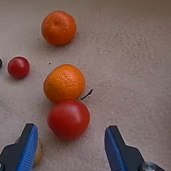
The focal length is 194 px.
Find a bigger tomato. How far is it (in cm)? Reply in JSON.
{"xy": [68, 120], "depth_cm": 14.2}
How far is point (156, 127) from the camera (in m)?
0.140
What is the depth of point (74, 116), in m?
0.143
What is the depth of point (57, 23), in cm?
21.2
